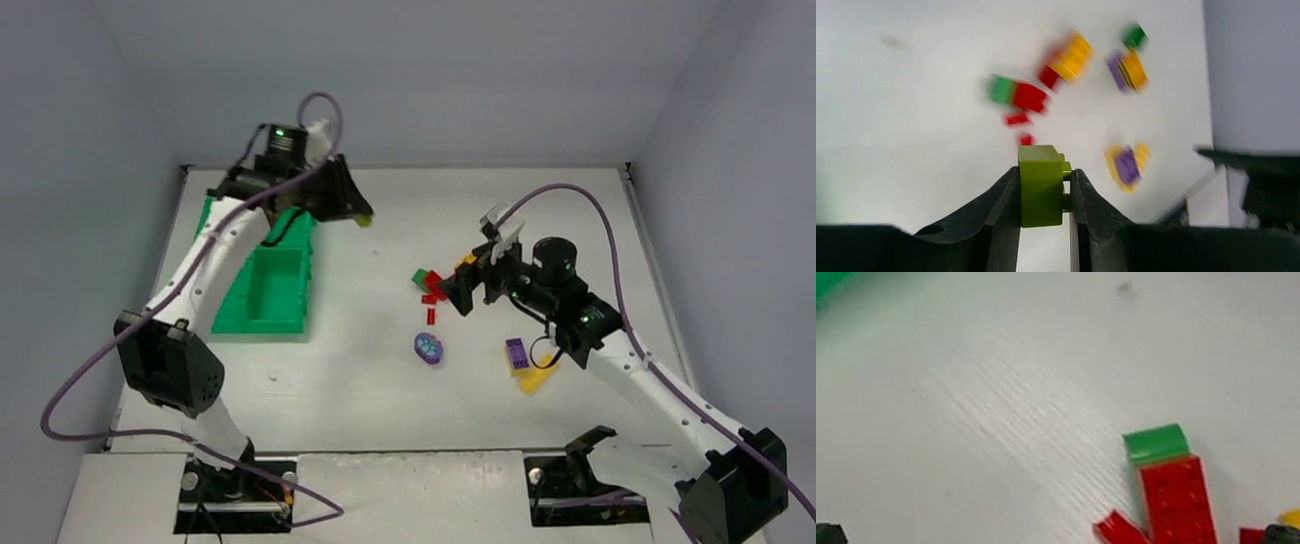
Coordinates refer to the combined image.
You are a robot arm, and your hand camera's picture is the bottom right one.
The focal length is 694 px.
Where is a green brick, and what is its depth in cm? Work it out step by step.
Position in the image: (1156, 446)
Edges: (1127, 451), (1185, 438)
Size in the image = sqrt((1185 - 1127)^2 + (451 - 438)^2) = 59 px
Real size: about 3.2 cm
Distance from the camera = focal length * real size / size in the image = 694 * 3.2 / 59 = 37.6 cm
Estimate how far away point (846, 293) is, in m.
0.47
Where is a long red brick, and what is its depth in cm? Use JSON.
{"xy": [1181, 520], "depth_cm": 34.8}
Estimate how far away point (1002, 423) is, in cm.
41.8
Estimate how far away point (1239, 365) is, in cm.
42.4
